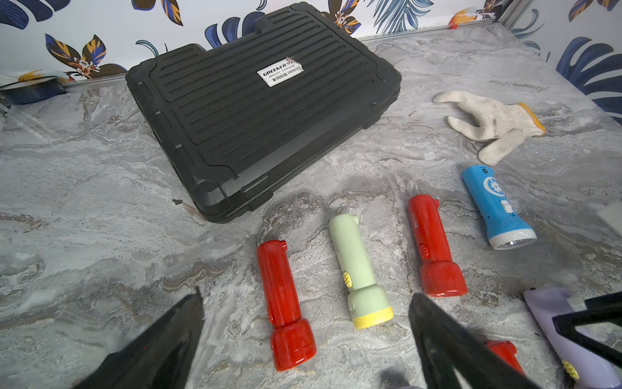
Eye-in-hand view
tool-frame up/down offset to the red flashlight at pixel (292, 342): 144 millimetres down.
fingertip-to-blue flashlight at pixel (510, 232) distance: 321 millimetres.
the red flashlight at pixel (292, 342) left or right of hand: Left.
